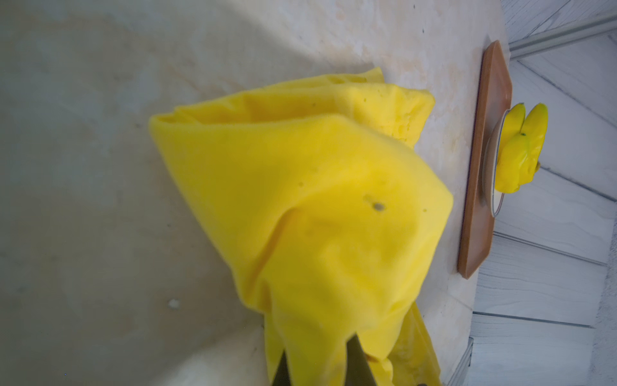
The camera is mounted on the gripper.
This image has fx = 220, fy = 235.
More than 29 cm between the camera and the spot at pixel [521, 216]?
Yes.

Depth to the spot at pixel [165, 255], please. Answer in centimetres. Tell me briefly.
The spot at pixel [165, 255] sits 7.5 cm from the camera.

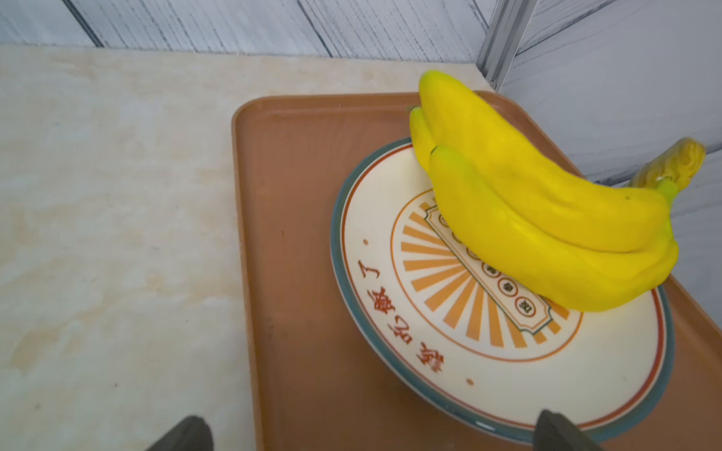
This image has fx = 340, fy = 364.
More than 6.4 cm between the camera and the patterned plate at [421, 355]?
Yes.

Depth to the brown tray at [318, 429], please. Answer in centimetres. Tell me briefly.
The brown tray at [318, 429] sits 14.6 cm from the camera.

